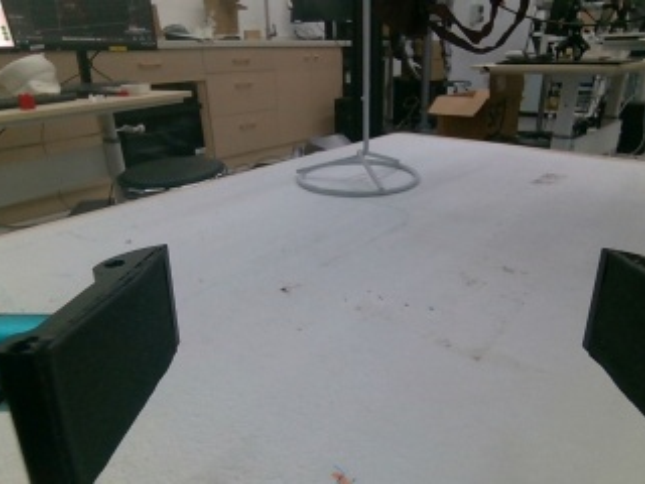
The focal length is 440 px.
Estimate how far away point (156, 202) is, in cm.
42.9
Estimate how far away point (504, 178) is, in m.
0.48
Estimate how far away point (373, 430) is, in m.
0.17
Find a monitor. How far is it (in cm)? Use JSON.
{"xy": [53, 25], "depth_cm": 154.8}
